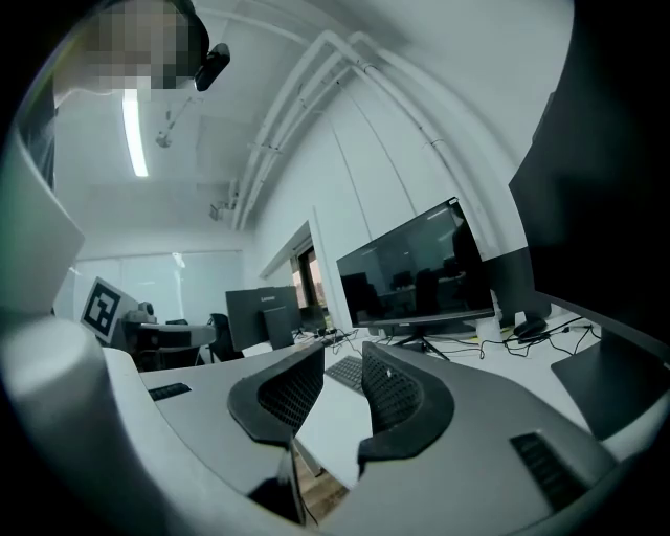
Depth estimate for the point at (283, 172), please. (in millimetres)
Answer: ~1940 mm
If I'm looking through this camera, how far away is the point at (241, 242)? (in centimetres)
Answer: ~304.7 cm
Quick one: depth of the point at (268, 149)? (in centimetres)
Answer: ~149.8 cm
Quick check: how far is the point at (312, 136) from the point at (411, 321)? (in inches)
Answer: ~74.6 in
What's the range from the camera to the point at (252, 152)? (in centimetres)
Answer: ~149.2 cm
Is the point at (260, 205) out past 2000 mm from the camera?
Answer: yes
